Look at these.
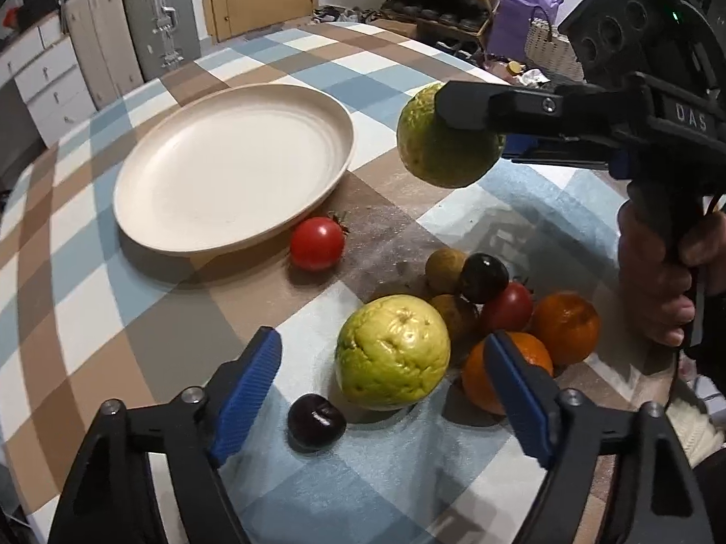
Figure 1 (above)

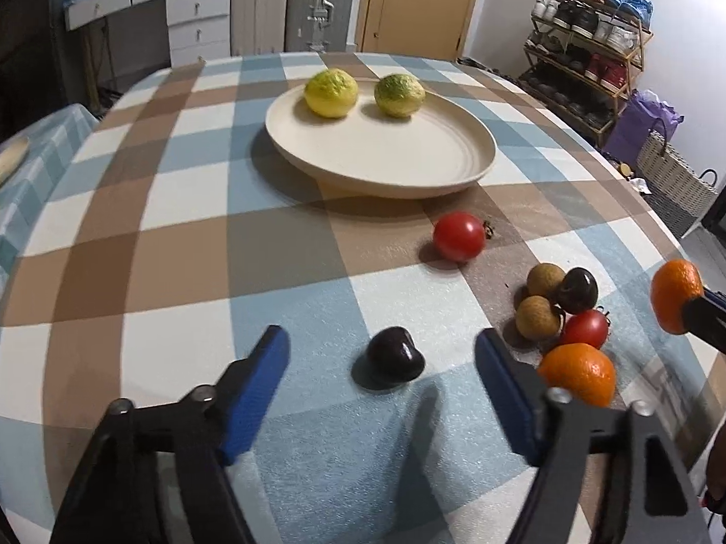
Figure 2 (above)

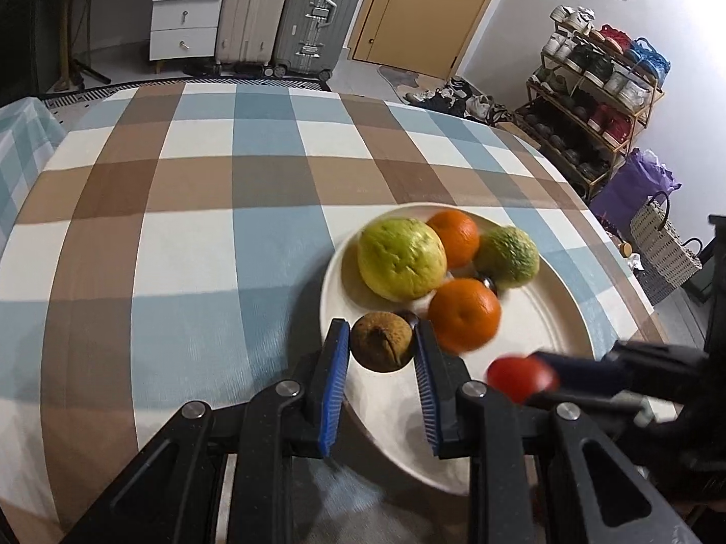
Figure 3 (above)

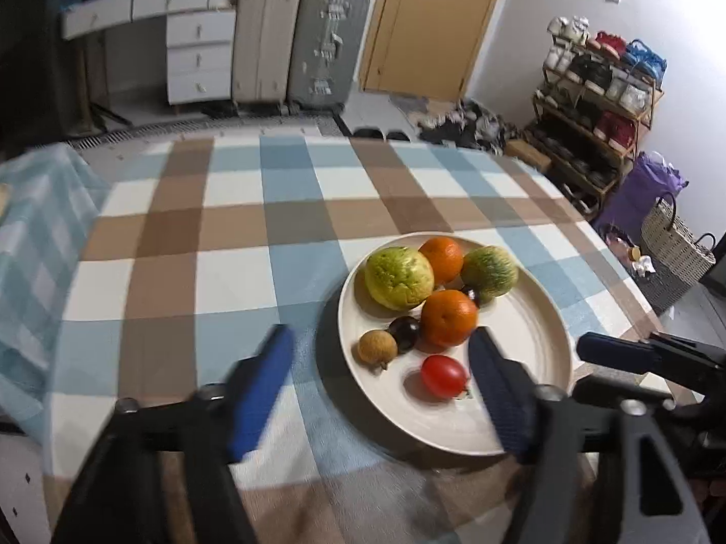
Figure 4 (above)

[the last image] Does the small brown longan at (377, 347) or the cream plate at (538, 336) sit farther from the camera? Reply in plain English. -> The cream plate is further away.
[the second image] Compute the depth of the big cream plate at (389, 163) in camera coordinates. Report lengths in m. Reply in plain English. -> I'd say 0.246 m.
